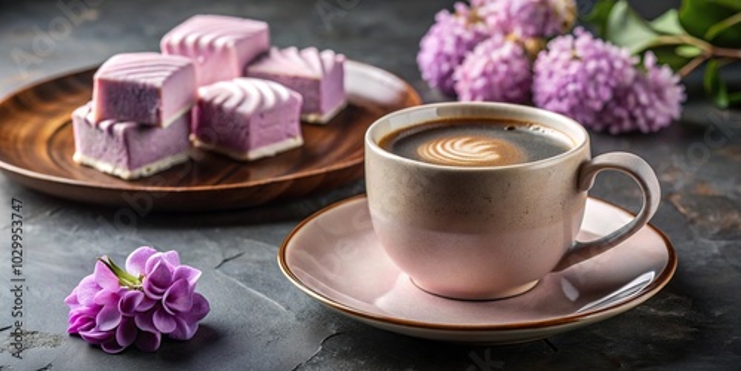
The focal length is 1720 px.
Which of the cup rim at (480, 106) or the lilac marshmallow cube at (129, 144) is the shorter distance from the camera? Looks like the cup rim.
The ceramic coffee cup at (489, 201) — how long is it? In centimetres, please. 11.0 cm, roughly.
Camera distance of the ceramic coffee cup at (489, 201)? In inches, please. I'd say 25.3 in.
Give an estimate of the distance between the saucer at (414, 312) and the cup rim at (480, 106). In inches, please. That's roughly 3.9 in.
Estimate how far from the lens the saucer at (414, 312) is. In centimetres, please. Estimated at 66.1 cm.
